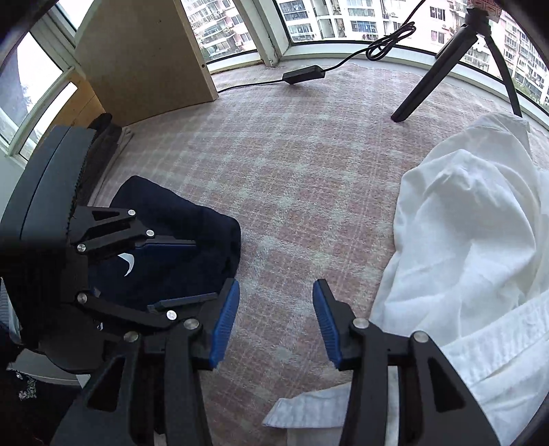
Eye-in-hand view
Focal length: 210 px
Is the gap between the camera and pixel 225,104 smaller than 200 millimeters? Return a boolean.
false

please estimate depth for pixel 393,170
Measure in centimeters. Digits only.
15.7

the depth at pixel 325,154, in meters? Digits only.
0.186

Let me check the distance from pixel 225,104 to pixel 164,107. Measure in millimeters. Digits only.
207

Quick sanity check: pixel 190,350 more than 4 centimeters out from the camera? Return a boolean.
true

